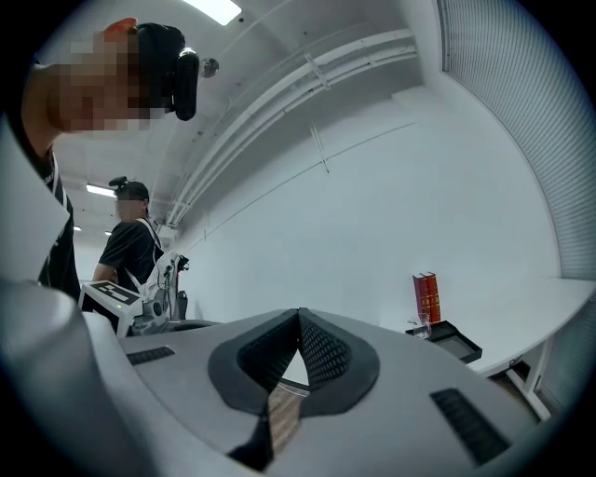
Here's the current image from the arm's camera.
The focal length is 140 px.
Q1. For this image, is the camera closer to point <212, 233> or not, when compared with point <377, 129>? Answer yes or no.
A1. No.

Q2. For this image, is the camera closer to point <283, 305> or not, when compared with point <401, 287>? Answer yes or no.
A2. No.

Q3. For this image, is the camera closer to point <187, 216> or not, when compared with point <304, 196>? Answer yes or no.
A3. No.

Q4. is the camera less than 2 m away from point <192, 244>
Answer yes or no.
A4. No.

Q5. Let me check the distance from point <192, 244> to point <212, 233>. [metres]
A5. 1.11

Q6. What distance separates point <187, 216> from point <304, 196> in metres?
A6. 3.54

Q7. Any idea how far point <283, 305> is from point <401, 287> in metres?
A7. 0.98

